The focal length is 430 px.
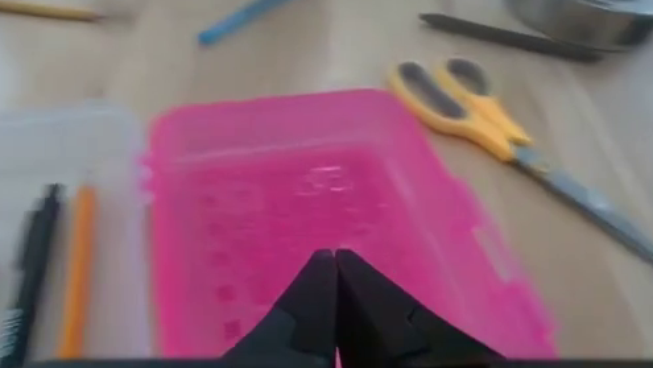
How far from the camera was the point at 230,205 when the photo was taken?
0.211 meters

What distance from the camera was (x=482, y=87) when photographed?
1.008 feet

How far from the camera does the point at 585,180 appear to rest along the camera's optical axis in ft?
0.873

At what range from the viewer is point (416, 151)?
0.233m

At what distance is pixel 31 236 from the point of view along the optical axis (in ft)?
0.580

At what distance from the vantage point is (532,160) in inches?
10.46

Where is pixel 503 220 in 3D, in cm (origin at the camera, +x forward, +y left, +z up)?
(23.5, -9.4, -2.0)

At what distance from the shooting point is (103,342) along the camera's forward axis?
157 millimetres

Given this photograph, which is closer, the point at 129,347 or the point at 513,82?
the point at 129,347

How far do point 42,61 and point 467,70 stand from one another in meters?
0.288

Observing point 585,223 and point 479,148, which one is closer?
point 585,223

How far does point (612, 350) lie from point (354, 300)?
17.5 cm

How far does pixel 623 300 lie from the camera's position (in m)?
0.213

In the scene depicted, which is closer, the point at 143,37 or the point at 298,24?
the point at 143,37

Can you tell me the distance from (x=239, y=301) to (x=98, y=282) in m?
0.060

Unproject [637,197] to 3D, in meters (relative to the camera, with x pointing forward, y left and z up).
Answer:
(0.262, -0.183, -0.008)

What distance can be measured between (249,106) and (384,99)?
2.85 inches

